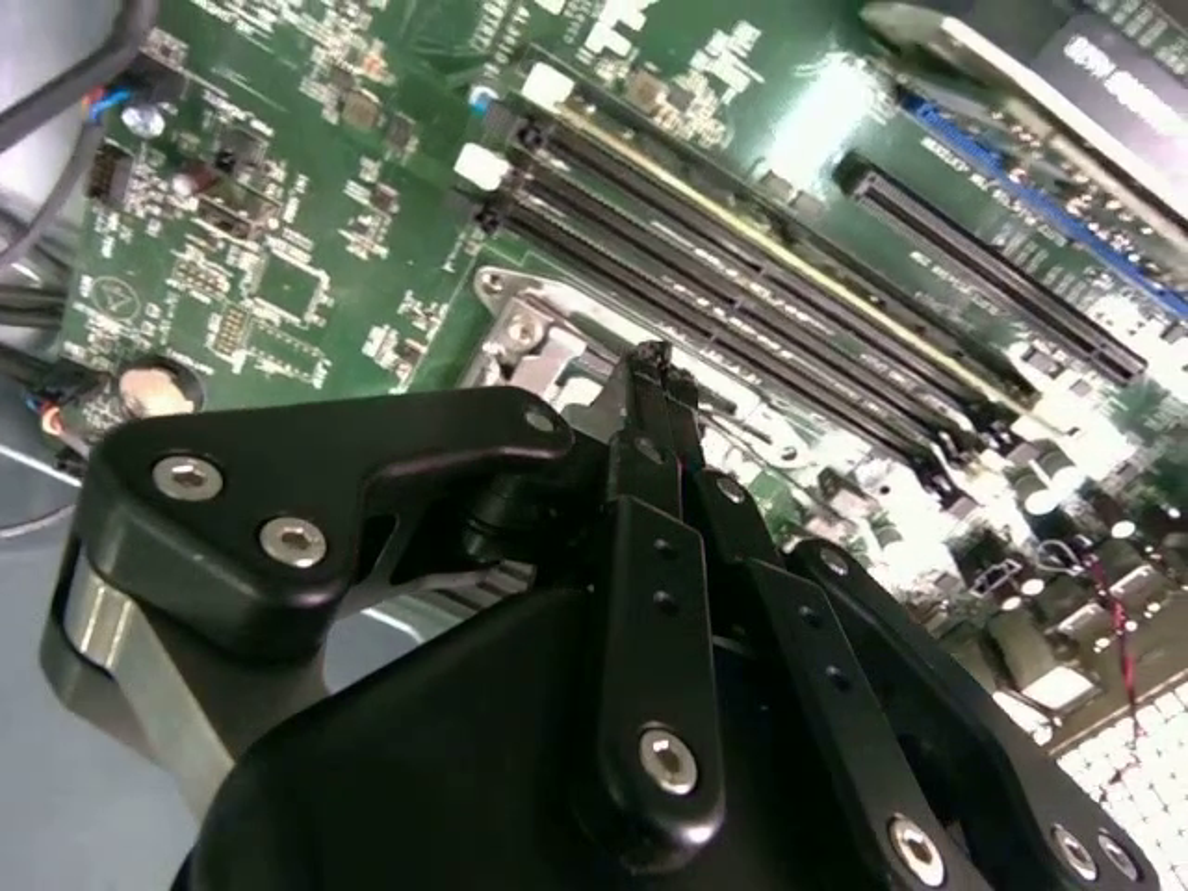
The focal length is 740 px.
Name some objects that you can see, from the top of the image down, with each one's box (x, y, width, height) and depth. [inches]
- green motherboard: [59, 0, 1129, 536], 7.1 in
- black memory slot: [548, 126, 488, 284], 6.8 in
- black memory slot: [835, 154, 312, 230], 6.8 in
- black memory slot: [525, 167, 453, 293], 7.4 in
- black memory slot: [479, 197, 455, 269], 7.0 in

